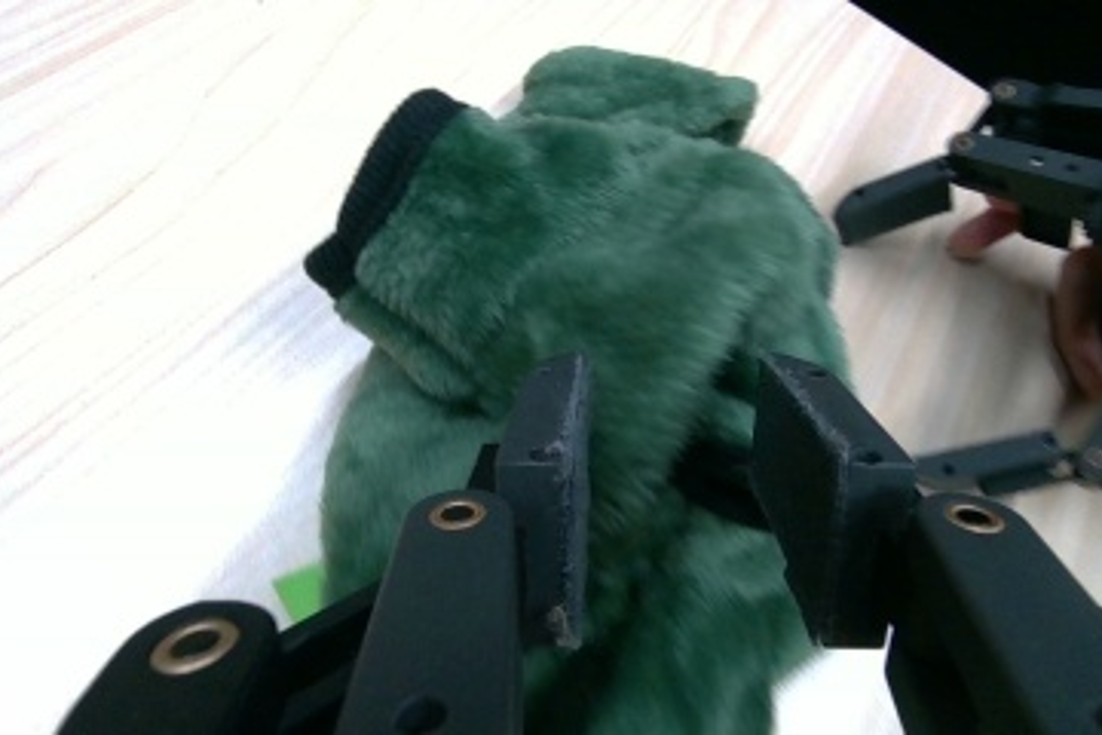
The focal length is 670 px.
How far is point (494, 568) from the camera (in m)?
0.062
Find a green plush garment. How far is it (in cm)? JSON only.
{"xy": [577, 225], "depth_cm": 15.3}
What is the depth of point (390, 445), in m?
0.144
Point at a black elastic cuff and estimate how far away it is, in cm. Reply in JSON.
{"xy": [427, 111], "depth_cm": 14.9}
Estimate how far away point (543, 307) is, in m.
0.142
